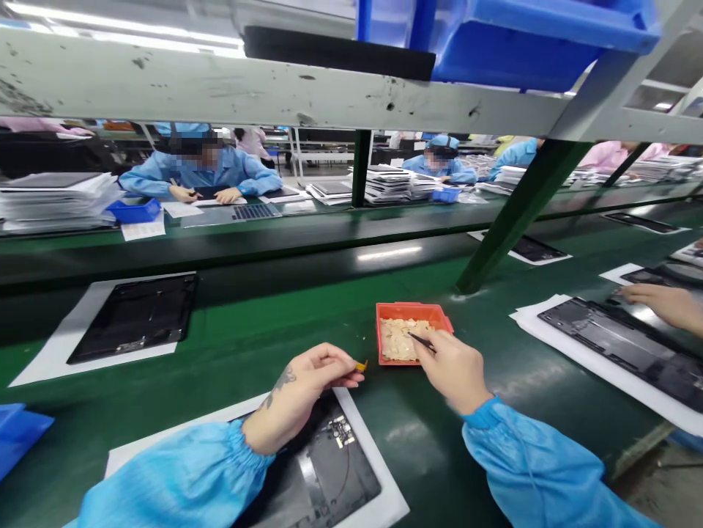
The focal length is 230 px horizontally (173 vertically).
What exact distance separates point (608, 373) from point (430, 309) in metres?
0.310

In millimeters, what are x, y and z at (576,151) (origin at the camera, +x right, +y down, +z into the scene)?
(298, -196, 293)

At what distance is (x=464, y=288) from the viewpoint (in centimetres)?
53.4

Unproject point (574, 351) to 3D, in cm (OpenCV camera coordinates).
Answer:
(40.6, 20.9, 40.9)

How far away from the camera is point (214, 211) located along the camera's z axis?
3.202 feet

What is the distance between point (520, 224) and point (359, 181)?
70.1cm

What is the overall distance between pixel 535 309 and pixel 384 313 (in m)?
0.351

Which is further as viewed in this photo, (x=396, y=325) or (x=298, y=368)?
(x=396, y=325)

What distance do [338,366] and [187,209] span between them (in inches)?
43.11

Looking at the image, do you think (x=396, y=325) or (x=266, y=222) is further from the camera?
(x=266, y=222)

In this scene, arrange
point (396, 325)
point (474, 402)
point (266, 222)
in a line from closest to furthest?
point (474, 402) → point (396, 325) → point (266, 222)

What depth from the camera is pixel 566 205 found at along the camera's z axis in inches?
71.05

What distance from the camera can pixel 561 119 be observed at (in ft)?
0.949

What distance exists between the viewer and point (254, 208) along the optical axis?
1.023 metres

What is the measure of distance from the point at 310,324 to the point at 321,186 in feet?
3.261

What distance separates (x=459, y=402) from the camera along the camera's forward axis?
26.5cm

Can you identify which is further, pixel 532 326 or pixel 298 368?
pixel 532 326

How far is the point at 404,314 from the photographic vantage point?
0.478 metres

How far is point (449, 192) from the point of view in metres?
1.189

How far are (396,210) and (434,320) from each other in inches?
36.16

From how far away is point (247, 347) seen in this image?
1.380 feet

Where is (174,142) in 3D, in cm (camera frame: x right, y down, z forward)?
(-70.4, -63.9, 93.8)

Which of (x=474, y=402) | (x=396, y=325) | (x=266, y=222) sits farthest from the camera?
(x=266, y=222)
